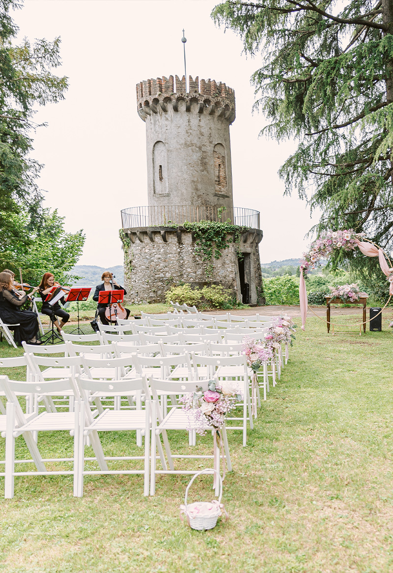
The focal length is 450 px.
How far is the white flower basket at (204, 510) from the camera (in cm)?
271.7
